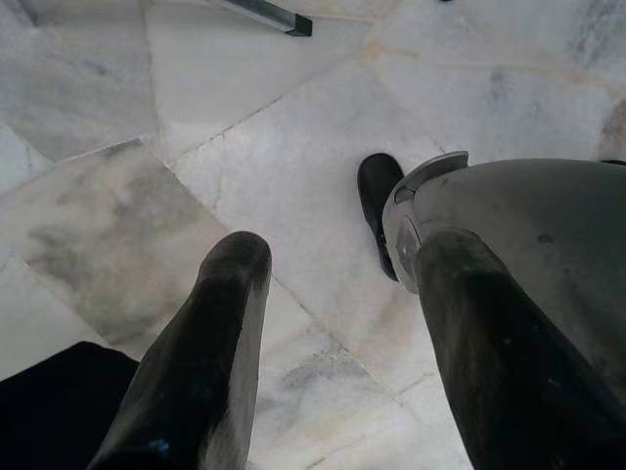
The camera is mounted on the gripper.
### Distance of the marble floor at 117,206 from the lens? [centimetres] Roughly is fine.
62 centimetres

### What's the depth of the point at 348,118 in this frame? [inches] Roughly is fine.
23 inches

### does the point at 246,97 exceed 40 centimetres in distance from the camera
yep

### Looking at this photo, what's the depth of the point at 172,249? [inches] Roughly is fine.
25 inches

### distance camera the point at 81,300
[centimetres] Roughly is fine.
66 centimetres

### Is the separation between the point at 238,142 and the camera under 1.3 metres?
yep

